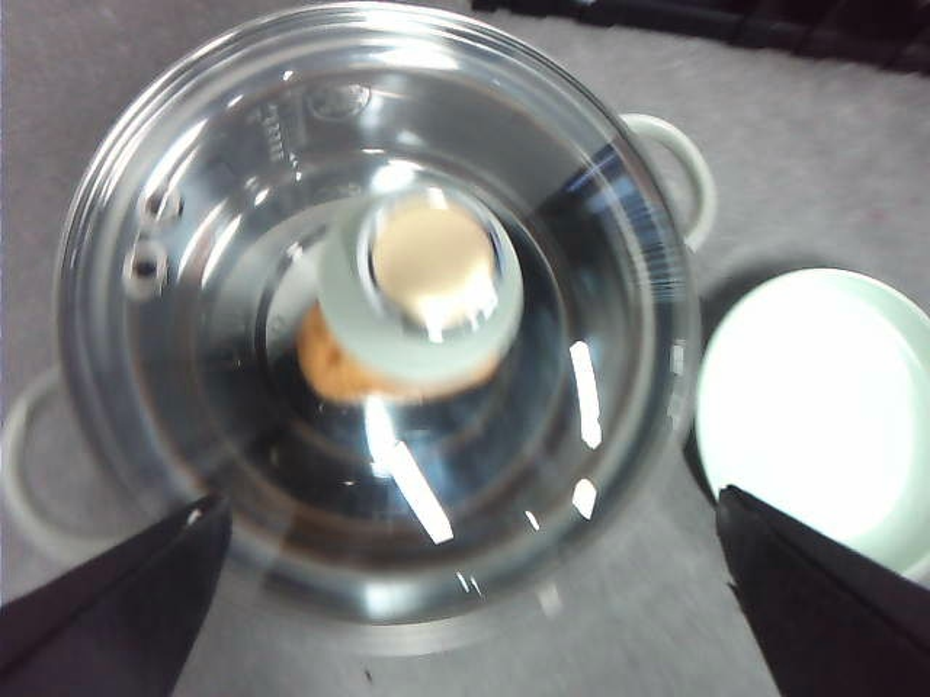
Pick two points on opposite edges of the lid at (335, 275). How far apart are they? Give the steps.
True size: about 24.2 cm
Edges: (124, 116), (626, 494)
Size in the image = sqrt((626 - 124)^2 + (494 - 116)^2) = 628 px
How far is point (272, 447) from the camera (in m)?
0.33
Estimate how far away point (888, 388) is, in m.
0.46
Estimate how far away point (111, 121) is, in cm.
38.2
